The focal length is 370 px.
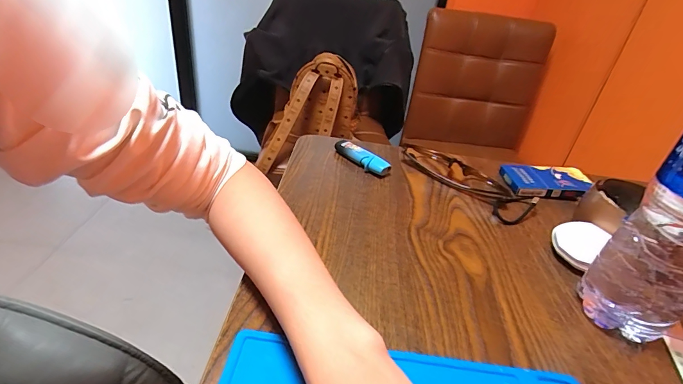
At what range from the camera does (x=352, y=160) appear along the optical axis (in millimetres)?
470

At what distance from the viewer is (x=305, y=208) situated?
38.0 cm

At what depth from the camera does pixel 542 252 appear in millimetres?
364

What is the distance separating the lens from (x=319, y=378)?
0.190m

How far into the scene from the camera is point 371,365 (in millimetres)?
193

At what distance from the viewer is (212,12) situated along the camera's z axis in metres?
1.623

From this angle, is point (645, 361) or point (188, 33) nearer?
point (645, 361)

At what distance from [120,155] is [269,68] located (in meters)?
1.109

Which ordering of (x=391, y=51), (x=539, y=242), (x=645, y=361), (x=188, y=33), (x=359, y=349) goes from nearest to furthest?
(x=359, y=349) → (x=645, y=361) → (x=539, y=242) → (x=391, y=51) → (x=188, y=33)

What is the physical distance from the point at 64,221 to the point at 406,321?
1.659 m

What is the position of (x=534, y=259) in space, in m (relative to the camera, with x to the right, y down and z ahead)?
(0.184, 0.064, 0.355)

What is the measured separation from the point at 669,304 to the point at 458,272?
0.470ft

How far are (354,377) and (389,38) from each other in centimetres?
122.1

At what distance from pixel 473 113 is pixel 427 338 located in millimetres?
1203

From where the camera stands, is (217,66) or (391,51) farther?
(217,66)

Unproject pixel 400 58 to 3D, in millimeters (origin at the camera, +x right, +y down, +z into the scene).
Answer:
(199, -447, 1251)

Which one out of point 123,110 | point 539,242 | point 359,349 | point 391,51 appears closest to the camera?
point 359,349

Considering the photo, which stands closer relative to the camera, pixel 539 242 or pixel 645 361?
pixel 645 361

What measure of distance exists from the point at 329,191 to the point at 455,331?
20.1 cm

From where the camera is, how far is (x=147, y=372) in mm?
429

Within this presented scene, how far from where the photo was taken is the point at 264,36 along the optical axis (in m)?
1.232

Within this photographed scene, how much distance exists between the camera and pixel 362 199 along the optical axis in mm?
409

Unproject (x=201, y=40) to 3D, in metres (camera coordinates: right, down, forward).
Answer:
(-0.627, -0.679, 1.674)
